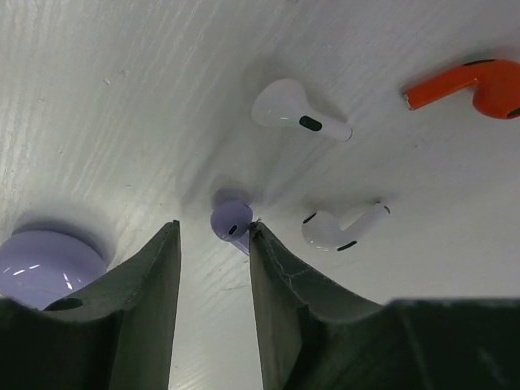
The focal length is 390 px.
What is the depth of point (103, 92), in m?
0.120
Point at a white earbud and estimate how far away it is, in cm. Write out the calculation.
Pixel: (323, 233)
Edges: (303, 234), (376, 224)
Size in pixels = sqrt((376 - 303)**2 + (234 - 224)**2) = 74 px
Real size ~ 2.7 cm
Depth = focal length * real size / size in pixels = 390 * 2.7 / 74 = 14.2 cm
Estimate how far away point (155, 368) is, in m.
0.082
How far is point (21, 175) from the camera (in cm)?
14.5
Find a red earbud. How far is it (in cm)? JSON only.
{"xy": [507, 86], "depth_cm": 10.2}
